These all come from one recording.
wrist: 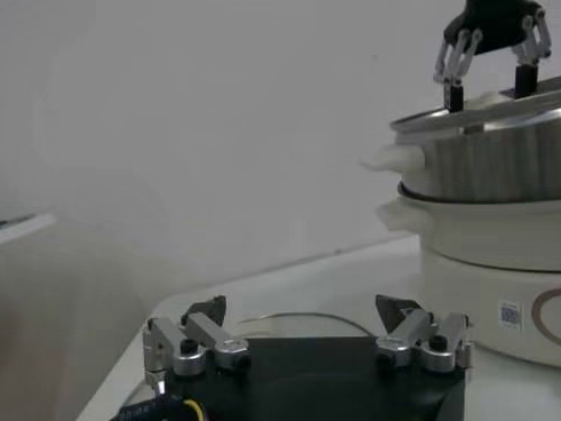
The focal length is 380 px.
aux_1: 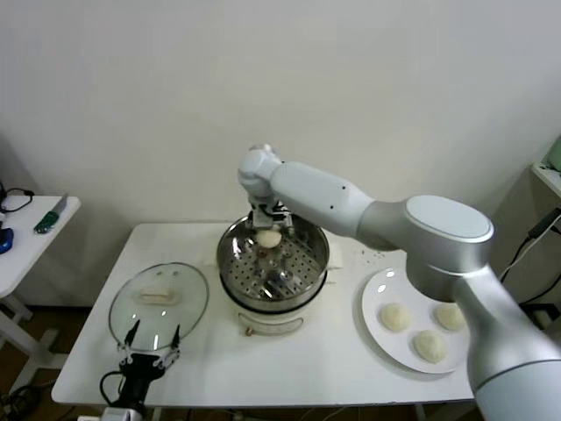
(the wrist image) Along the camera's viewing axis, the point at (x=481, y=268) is 12.6 inches out.
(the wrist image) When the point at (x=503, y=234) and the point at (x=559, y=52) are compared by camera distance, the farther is the point at (x=559, y=52).
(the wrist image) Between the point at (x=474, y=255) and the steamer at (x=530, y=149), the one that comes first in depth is the steamer at (x=530, y=149).
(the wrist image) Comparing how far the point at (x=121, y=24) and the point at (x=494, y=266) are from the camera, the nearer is the point at (x=494, y=266).
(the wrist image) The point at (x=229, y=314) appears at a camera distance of 22.6 inches.
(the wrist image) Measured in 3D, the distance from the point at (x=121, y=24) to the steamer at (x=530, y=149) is 25.1 inches.
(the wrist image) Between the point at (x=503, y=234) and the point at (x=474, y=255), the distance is 1.3 inches.
